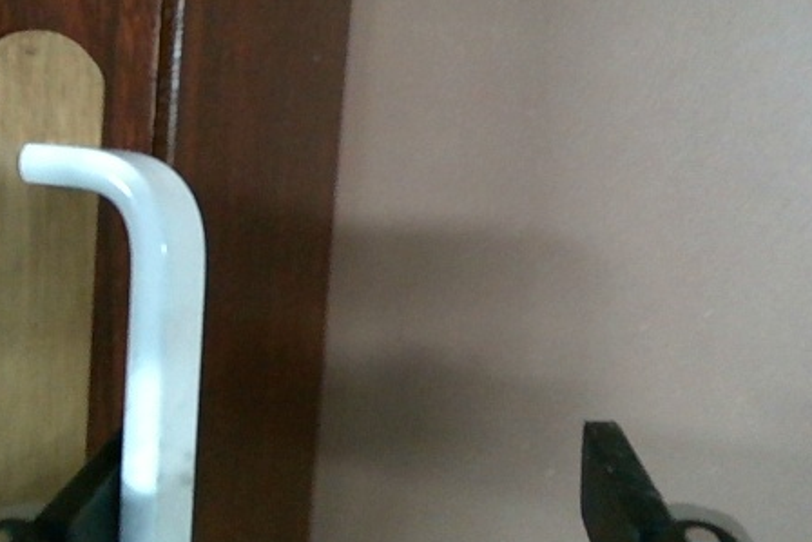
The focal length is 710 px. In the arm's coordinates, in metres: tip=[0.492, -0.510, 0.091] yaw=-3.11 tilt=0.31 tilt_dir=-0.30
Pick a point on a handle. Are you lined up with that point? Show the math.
Handle: at (156, 207)
Spot straight below the gripper: (469, 363)
Gap right in the image ≈ -0.020 m
Gap up in the image ≈ 0.061 m
Image right, in the arm's axes = (cos(yaw), sin(yaw)) = (cos(-3.11), sin(-3.11)) = (-1.000, -0.032)
Image up, in the arm's axes = (-sin(yaw), cos(yaw)) = (0.032, -1.000)
Move = gap right · image right + gap up · image up = -0.020 · (-1.000, -0.032) + 0.061 · (0.032, -1.000) = (0.022, -0.060) m
New position = tip + move = (0.492, -0.510) + (0.022, -0.060) = (0.514, -0.570) m
Length of the move = √(0.022² + (-0.060)²) = 0.064 m
Lined up (within 0.02 m)? 0.064 ≥ 0.02, so no
